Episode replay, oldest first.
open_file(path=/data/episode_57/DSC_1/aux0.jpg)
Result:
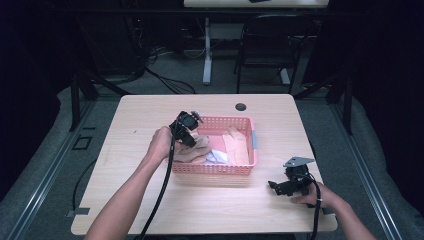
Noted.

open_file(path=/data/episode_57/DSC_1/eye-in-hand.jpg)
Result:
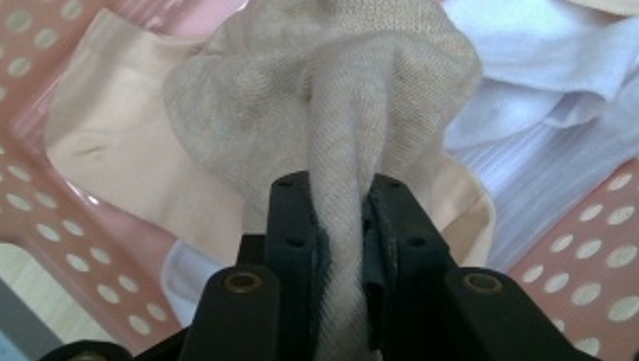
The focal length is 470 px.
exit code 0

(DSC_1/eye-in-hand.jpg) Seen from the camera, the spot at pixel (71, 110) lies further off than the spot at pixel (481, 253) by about 0.031 m.
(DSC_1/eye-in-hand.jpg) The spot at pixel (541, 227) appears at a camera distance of 0.184 m.
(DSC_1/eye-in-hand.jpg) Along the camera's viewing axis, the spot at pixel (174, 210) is 0.185 m out.
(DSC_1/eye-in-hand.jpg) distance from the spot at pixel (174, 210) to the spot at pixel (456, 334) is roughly 0.142 m
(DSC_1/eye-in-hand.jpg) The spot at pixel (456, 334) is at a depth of 0.067 m.
